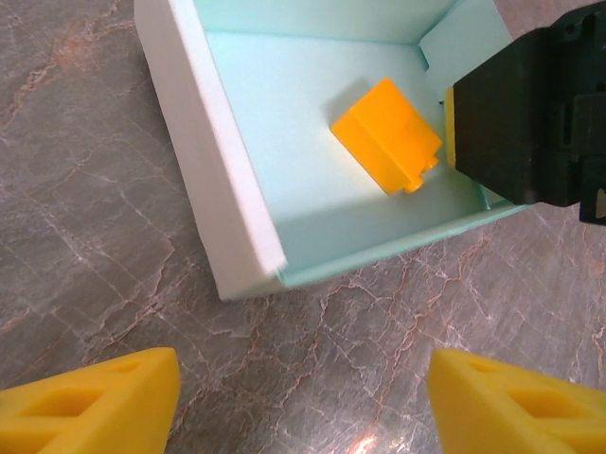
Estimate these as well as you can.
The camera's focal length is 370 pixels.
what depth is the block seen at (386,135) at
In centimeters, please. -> 14.8 centimeters
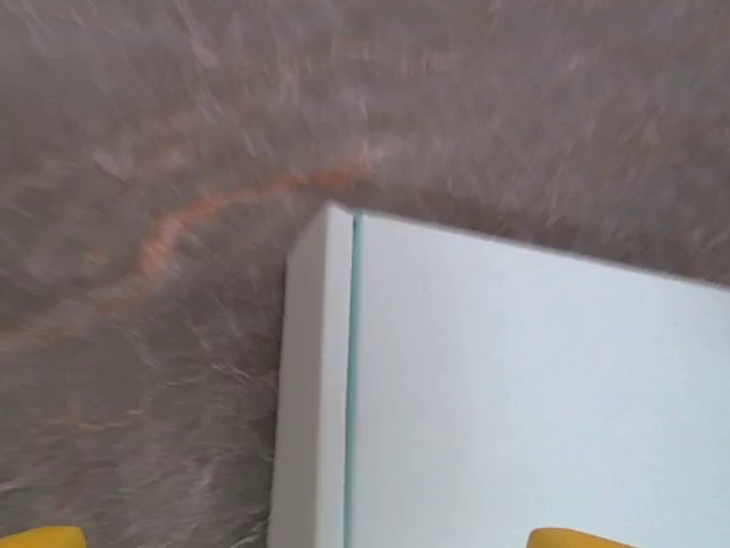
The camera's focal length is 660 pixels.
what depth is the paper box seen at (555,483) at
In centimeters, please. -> 16.1 centimeters
